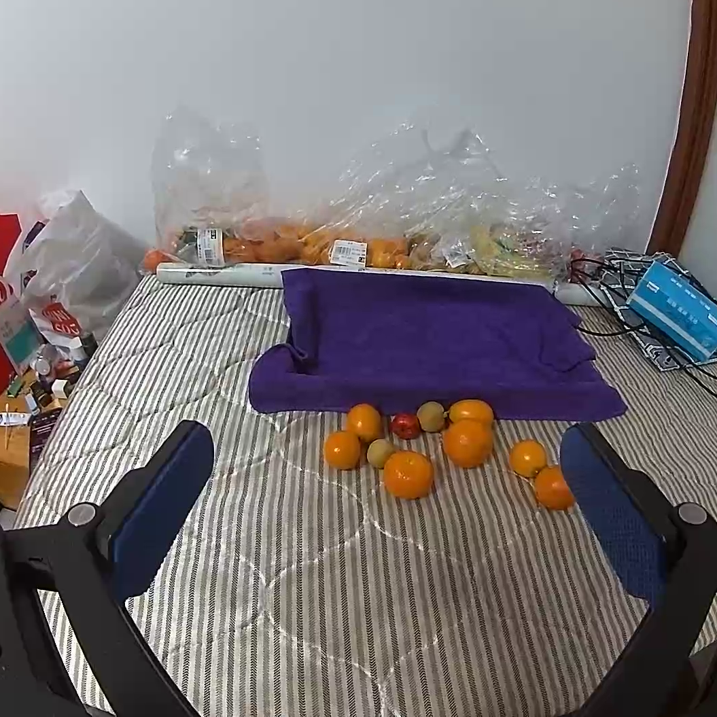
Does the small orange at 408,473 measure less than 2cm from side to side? no
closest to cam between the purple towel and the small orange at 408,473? the small orange
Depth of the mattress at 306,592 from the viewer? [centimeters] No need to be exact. 24cm
